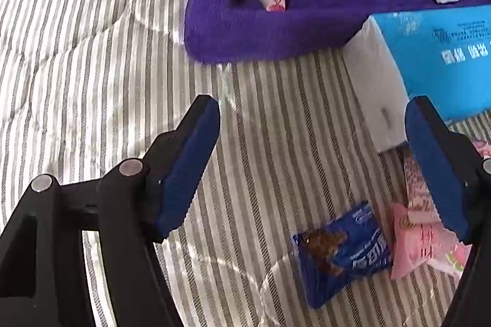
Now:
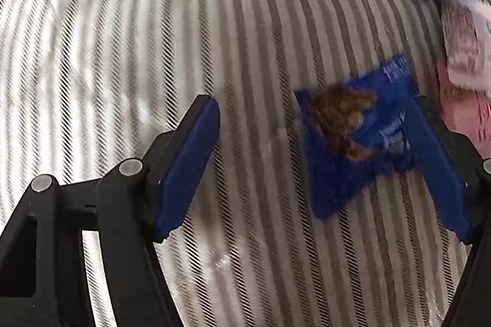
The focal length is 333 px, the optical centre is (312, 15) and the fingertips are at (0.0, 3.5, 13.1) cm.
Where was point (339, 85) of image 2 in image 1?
[321, 227]
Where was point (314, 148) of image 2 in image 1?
[305, 267]
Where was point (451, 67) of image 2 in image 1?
[409, 208]
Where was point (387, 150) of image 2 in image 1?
[355, 267]
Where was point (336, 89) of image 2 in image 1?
[318, 231]
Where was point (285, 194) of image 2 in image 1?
[280, 303]
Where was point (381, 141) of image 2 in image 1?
[351, 263]
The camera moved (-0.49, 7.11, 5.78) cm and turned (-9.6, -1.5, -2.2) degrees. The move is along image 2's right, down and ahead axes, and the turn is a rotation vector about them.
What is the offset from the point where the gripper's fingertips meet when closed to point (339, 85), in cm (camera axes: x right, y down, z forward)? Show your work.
In image 1: (321, 227)
Lens distortion: too large to triangulate
Depth ≈ 13.3 cm
Right of the camera = (x - centre x) · depth / focal length = (339 - 312) · 13.3 / 333 = 1.1 cm
Down from the camera = (y - centre y) · depth / focal length = (85 - 15) · 13.3 / 333 = 2.8 cm
Offset = (right, down, depth) - fingertips = (1.1, 2.8, 13.3) - (0.0, 3.5, 13.1) = (1.1, -0.7, 0.2) cm
Between the fingers? yes
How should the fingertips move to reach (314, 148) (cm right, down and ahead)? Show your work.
In image 1: (305, 267)
Lens distortion: too large to triangulate
Depth ≈ 12.4 cm
Right of the camera ≈ 0.1 cm
Down from the camera ≈ 5.2 cm
Offset = (right, down, depth) - fingertips = (0.1, 5.2, 12.4) - (0.0, 3.5, 13.1) = (0.1, 1.7, -0.7) cm
Between the fingers? maybe
